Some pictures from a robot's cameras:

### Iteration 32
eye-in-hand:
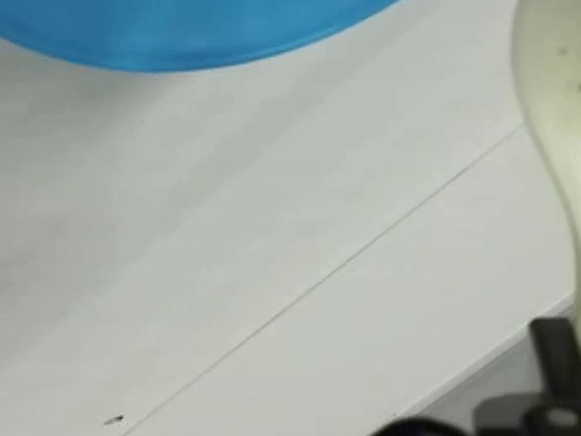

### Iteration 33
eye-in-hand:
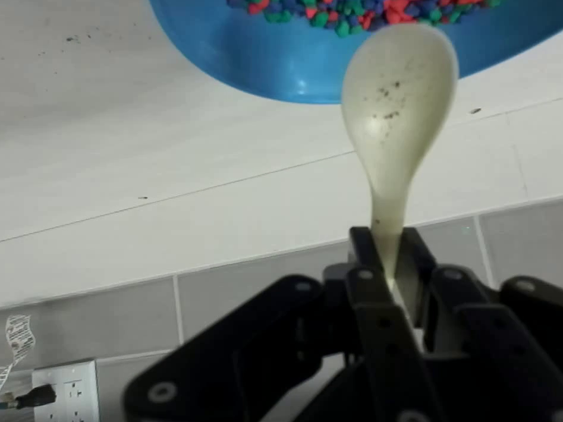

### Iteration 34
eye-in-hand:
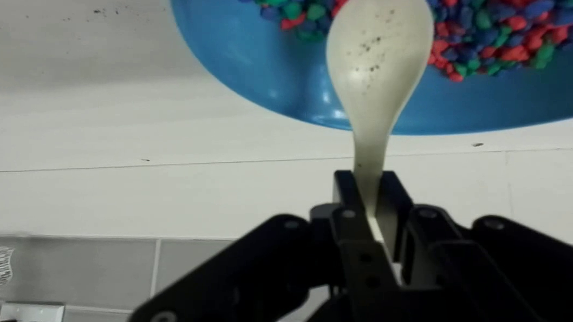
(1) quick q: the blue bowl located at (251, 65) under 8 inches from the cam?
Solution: Yes.
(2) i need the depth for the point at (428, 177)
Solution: Judging by eye, the point at (428, 177) is 18.3 inches from the camera.
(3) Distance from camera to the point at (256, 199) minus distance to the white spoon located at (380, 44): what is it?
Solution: Measured from the camera, the point at (256, 199) sits behind the white spoon located at (380, 44) by 15.2 inches.
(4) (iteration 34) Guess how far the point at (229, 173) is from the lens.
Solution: The camera sees the point at (229, 173) at a depth of 21.4 inches.
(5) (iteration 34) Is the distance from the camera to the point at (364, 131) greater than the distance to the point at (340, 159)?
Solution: No.
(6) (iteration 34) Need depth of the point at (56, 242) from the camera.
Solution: The camera is separated from the point at (56, 242) by 24.0 inches.
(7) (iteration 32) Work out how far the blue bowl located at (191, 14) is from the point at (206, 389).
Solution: The distance of the blue bowl located at (191, 14) from the point at (206, 389) is about 16.4 inches.
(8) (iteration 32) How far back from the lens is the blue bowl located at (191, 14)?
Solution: The blue bowl located at (191, 14) lies at roughly 9.6 inches from the camera.
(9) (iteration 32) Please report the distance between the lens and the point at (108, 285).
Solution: From where the picture was taken, the point at (108, 285) is about 18.4 inches away.
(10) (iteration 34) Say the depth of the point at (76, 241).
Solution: The camera depth at the point at (76, 241) is 23.6 inches.
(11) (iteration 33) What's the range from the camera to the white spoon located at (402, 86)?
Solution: The camera depth at the white spoon located at (402, 86) is 5.4 inches.
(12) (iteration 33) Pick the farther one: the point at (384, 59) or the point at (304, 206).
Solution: Between the point at (304, 206) and the point at (384, 59), the one that lies farther from the camera is the point at (304, 206).
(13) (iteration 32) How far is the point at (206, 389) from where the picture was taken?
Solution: The point at (206, 389) has a depth from the camera of 24.5 inches.
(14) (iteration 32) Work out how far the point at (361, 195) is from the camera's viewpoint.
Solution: The distance from the camera to the point at (361, 195) is 20.3 inches.
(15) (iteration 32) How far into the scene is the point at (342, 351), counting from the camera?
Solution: Seen from the camera, the point at (342, 351) lies at a depth of 22.7 inches.
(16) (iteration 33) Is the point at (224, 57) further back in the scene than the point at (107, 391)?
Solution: No.
